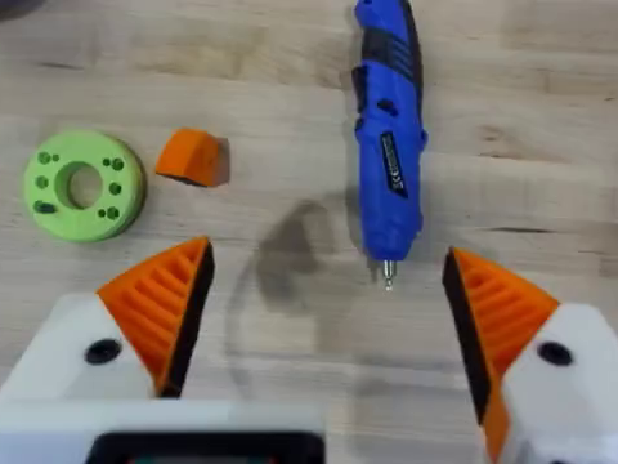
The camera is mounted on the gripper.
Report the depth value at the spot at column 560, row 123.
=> 0.386 meters.
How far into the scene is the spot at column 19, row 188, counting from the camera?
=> 0.392 meters.
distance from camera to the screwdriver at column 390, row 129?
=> 0.346 meters.
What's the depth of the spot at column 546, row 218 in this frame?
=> 0.387 meters.
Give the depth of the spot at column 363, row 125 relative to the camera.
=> 0.353 meters.
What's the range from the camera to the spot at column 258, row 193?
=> 0.389 meters.
